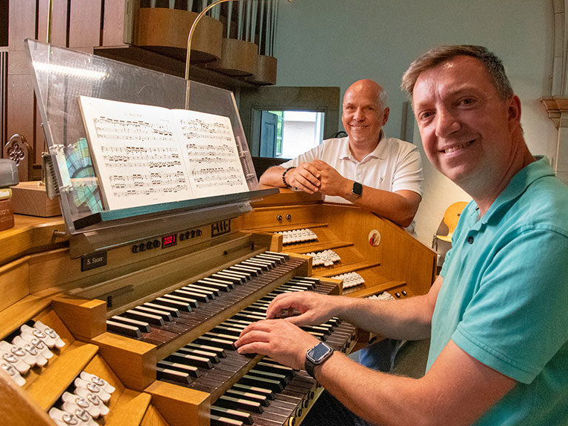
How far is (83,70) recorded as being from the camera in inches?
56.8

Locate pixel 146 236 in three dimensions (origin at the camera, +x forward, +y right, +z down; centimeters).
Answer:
(153, -43, 7)

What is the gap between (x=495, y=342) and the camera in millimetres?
946

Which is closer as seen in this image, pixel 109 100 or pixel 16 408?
pixel 16 408

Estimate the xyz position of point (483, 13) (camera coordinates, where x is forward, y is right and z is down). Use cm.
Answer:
(557, 231, -230)

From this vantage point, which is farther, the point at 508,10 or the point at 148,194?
the point at 508,10

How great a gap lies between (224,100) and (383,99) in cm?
164

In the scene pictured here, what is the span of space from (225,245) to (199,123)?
50 centimetres

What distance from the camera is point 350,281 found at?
2569 millimetres

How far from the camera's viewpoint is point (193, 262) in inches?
69.6

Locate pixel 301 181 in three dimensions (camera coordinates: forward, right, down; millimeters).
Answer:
(2795, 103, -182)

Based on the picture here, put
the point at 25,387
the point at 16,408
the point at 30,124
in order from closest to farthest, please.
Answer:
the point at 16,408, the point at 25,387, the point at 30,124

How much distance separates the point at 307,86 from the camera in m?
6.35

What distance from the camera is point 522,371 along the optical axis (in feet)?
3.09

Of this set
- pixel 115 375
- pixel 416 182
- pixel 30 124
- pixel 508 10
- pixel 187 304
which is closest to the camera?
pixel 115 375

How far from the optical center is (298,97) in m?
6.36

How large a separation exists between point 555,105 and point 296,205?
380cm

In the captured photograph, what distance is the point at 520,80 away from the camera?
552 centimetres

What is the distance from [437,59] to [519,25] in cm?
511

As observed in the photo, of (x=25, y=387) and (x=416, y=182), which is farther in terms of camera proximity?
(x=416, y=182)

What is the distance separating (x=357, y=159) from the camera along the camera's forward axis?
3.44 metres

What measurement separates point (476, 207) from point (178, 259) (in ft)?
3.21

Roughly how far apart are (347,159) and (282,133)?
3384mm
